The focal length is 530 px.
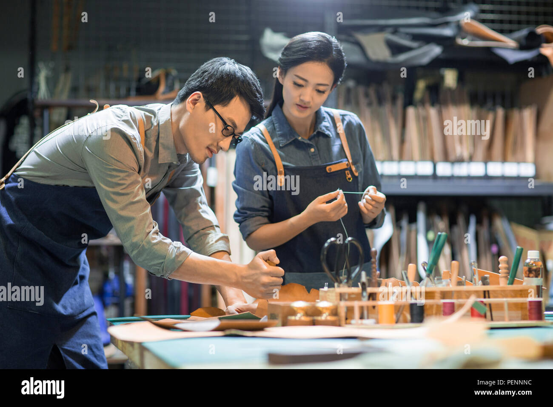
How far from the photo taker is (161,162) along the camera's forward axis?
5.51 ft

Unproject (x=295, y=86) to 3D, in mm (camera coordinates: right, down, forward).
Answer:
(72, -444, 2020)

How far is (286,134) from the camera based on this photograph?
2.09 m

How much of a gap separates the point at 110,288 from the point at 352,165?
2373 mm

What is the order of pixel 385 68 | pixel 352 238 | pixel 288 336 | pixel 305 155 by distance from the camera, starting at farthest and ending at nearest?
pixel 385 68, pixel 305 155, pixel 352 238, pixel 288 336

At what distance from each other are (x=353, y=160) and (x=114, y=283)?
237 centimetres

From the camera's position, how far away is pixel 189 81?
1714mm

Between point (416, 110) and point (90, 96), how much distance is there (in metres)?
2.50

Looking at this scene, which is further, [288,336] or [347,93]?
[347,93]

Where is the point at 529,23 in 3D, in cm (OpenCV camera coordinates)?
(207, -147, 436)

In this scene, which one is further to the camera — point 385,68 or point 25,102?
point 25,102

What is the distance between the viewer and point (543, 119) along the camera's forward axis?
3.64 meters

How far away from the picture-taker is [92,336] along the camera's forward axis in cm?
183

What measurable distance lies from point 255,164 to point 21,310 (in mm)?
930

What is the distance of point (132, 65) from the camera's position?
14.0ft

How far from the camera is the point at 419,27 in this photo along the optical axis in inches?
135

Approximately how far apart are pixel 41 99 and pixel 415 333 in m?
3.24

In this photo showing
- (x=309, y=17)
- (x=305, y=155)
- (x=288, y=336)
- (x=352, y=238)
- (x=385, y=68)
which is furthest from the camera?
(x=309, y=17)

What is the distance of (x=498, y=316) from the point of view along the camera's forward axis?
1.42 meters

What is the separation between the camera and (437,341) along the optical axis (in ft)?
3.29

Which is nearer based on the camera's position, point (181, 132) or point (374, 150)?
point (181, 132)

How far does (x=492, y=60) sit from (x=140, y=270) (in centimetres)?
279

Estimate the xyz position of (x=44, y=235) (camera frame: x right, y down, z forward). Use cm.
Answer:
(-71, 10, 162)
